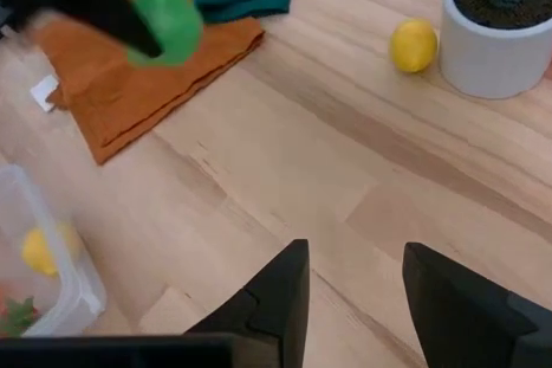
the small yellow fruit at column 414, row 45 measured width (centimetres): 4.2
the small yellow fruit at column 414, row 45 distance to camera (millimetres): 333
